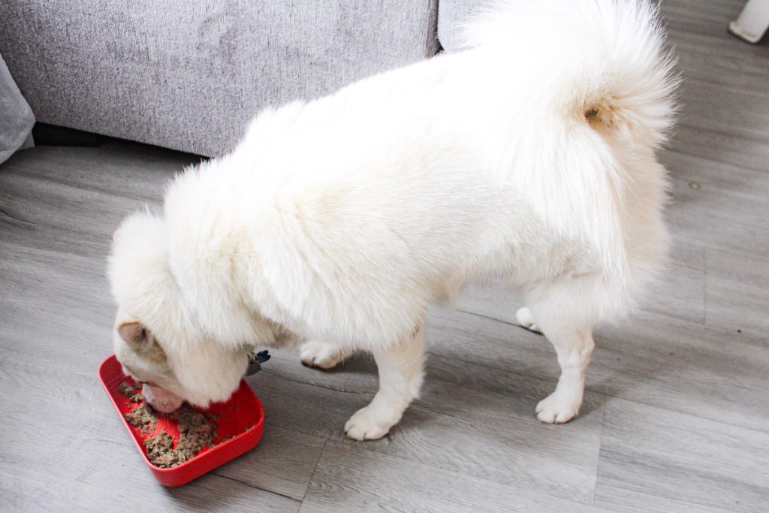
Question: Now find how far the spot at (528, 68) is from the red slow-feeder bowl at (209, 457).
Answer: 58.9 centimeters

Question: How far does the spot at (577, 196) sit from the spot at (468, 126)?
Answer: 13.7 centimeters

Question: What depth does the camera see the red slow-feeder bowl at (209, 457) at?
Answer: 96.3 centimeters

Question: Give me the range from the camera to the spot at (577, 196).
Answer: 83.3 centimeters

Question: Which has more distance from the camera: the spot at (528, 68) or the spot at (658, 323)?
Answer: the spot at (658, 323)

